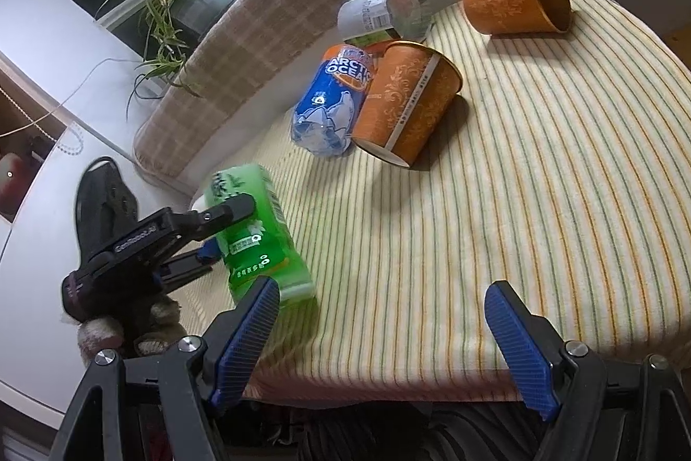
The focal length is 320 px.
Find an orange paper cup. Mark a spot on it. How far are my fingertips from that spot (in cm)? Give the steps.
Where the fingertips would meet: pixel (379, 280), depth ≈ 12.9 cm
Orange paper cup: pixel (417, 81), depth ≈ 22.7 cm
Forward = object depth - fingertip depth = 22.7 - 12.9 = 9.8 cm
Right of the fingertips ≈ 2.8 cm
Down from the fingertips ≈ -11.9 cm
Distance = √(forward² + right² + down²) = √(9.8² + 2.8² + (-11.9)²) = 15.7 cm
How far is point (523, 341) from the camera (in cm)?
7.7
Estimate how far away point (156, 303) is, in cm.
19.1
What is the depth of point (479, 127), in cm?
23.5
